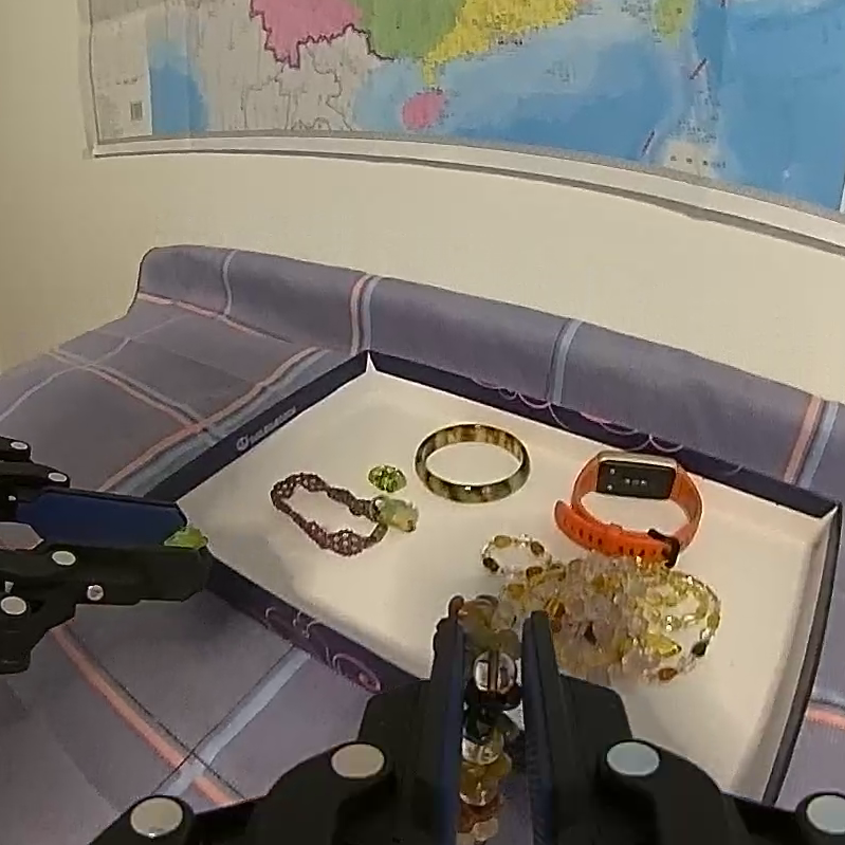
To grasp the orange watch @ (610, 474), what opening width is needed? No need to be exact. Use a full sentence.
For the orange watch @ (610, 474), the width is 7 centimeters.

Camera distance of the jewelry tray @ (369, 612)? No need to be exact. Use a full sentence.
The z-distance from the camera to the jewelry tray @ (369, 612) is 28 centimeters.

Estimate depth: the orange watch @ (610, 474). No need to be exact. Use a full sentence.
The camera is separated from the orange watch @ (610, 474) by 33 centimeters.

